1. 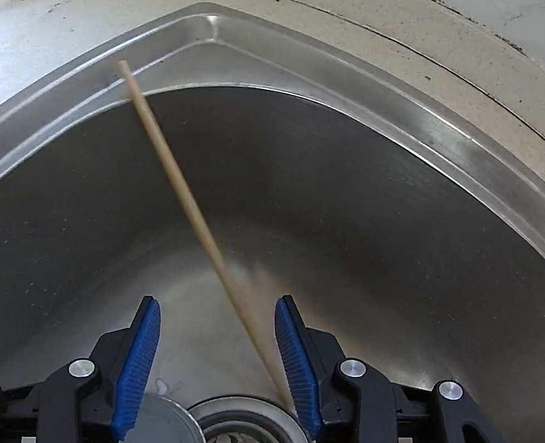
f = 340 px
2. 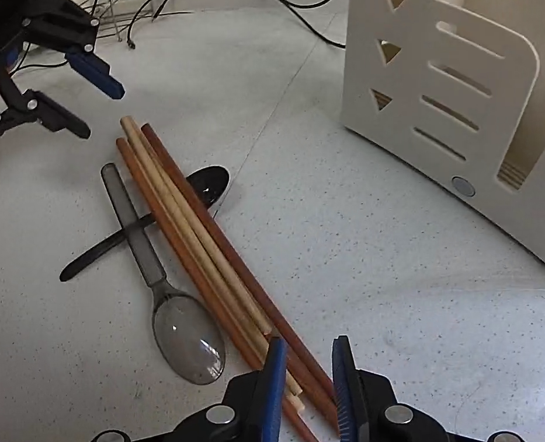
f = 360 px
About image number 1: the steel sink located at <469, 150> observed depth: 13 centimeters
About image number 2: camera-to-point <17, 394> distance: 16 centimeters
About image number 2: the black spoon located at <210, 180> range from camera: 22 centimeters
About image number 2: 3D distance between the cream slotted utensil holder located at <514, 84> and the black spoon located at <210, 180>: 18 centimeters
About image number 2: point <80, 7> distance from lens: 22 centimeters
